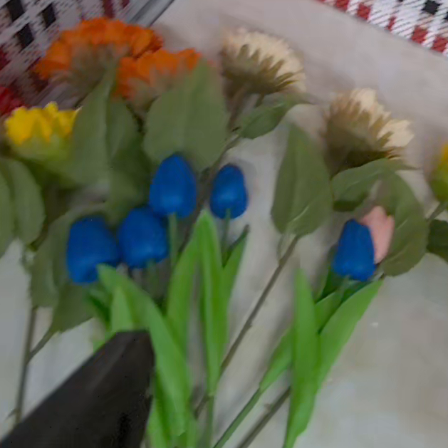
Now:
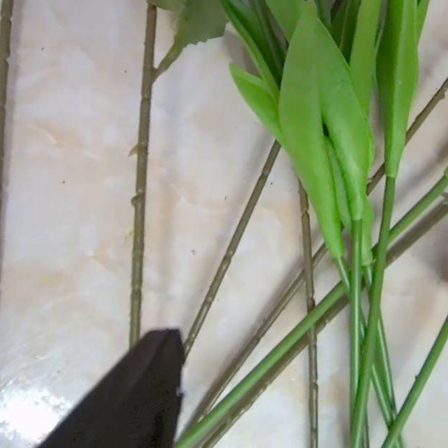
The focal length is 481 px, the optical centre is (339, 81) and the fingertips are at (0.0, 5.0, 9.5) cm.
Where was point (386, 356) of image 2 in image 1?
out of view
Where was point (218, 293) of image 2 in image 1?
out of view
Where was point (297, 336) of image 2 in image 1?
out of view
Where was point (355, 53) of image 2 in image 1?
[169, 308]
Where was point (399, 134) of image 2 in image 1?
[215, 362]
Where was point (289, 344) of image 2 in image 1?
out of view
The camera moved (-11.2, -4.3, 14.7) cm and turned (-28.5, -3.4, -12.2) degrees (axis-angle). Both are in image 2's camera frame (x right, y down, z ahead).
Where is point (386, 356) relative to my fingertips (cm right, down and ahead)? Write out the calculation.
Match in image 1: out of view, so can't triangulate
Depth ~ 23.0 cm
Right of the camera ~ 2.2 cm
Down from the camera ~ 12.3 cm
Offset = (right, down, depth) - fingertips = (2.2, 12.3, 23.0) - (0.0, 5.0, 9.5) = (2.2, 7.3, 13.5) cm
Is that point where the fingertips would close? no
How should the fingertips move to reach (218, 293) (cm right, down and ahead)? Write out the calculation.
Match in image 1: out of view, so can't triangulate
Depth ~ 22.5 cm
Right of the camera ~ -5.7 cm
Down from the camera ~ 9.3 cm
Offset = (right, down, depth) - fingertips = (-5.7, 9.3, 22.5) - (0.0, 5.0, 9.5) = (-5.7, 4.3, 13.0) cm
Is that point where the fingertips would close? no
